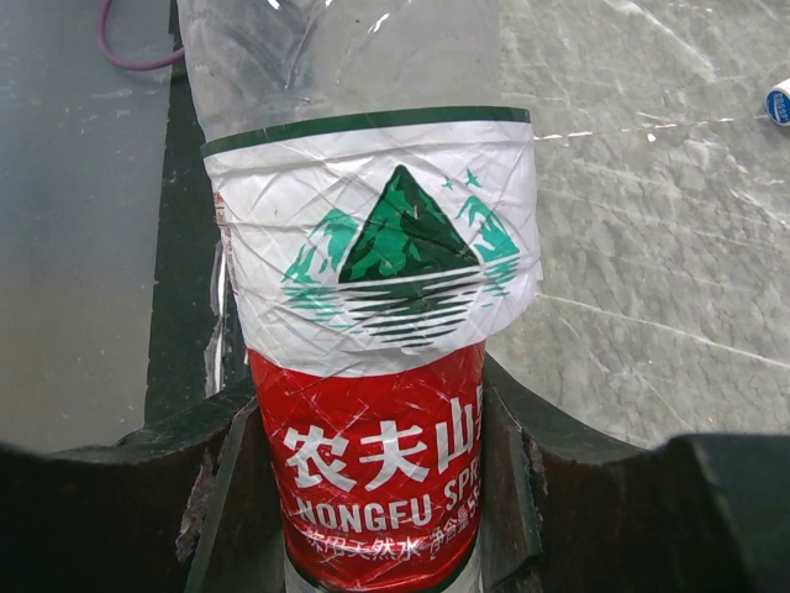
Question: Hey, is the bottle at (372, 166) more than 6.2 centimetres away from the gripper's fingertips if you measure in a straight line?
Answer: yep

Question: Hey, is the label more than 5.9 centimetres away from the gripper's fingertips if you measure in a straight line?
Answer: yep

